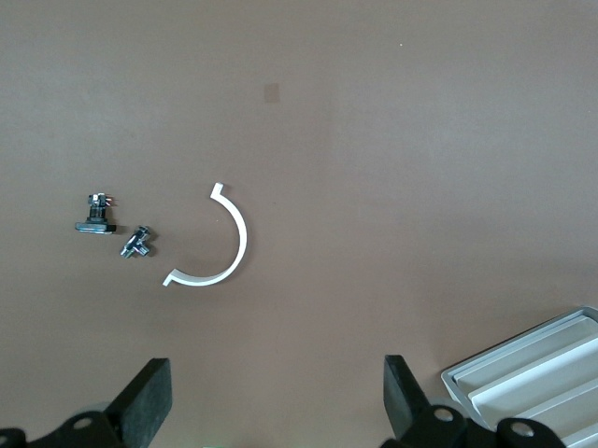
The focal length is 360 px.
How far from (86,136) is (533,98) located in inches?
28.33

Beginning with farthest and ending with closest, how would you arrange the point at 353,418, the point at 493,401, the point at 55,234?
the point at 353,418, the point at 55,234, the point at 493,401

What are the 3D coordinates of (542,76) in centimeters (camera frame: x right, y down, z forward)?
(37.9, -24.0, 56.6)

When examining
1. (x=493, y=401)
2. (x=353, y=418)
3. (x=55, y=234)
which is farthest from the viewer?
(x=353, y=418)

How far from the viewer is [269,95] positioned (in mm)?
572

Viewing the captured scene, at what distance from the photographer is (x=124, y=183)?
59.4 centimetres

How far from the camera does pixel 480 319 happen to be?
630 millimetres

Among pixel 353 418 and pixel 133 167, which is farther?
pixel 353 418

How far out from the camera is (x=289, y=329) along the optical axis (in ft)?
2.082

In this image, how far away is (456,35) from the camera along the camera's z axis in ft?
1.826

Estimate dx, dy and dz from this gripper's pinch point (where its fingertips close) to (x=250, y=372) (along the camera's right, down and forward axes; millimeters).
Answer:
(-81, 198, 483)

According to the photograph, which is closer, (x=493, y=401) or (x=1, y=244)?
(x=493, y=401)

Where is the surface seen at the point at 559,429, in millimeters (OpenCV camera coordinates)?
(333, 261, 466)

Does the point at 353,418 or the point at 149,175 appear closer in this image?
the point at 149,175

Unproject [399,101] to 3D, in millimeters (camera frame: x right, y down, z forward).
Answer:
(155, -202, 573)

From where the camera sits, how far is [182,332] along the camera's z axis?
635 mm

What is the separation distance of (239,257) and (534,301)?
20.31 inches

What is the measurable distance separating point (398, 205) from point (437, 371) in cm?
30.9

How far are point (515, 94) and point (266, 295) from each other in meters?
0.520

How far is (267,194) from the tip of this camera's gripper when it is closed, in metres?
0.451

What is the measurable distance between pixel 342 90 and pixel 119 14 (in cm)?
36.3

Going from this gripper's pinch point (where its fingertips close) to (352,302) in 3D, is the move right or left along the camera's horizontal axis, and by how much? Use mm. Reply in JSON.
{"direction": "right", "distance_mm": 98}

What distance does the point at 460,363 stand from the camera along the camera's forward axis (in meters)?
0.643

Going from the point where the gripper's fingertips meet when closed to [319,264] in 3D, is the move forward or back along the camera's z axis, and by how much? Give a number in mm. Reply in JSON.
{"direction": "forward", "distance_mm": 452}

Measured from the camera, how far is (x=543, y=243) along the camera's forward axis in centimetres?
60.9

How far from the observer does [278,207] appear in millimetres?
601

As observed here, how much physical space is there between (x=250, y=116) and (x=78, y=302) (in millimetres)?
439
